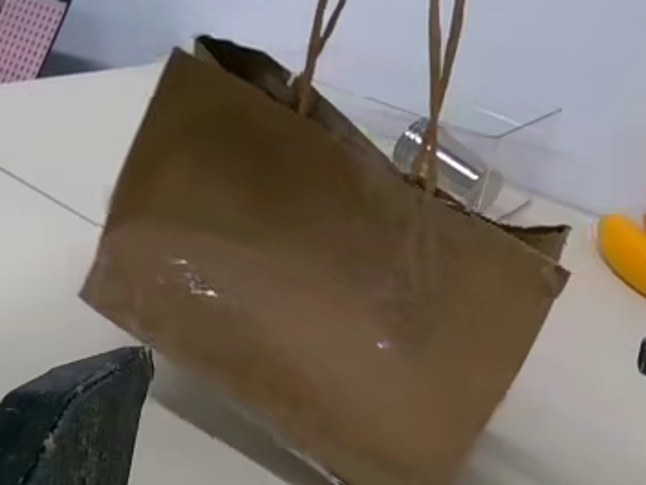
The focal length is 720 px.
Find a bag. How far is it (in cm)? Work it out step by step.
Location: (370, 315)
Edge pixels: (133, 151), (502, 395)
Apparent span = sqrt((502 - 133)**2 + (395 - 151)**2) = 442 px
Physical span ~ 18.2 cm
Depth = focal length * physical span / apparent span = 720 * 18.2 / 442 = 29.6 cm
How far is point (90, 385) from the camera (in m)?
0.080
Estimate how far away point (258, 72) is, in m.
0.288
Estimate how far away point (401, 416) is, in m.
0.295
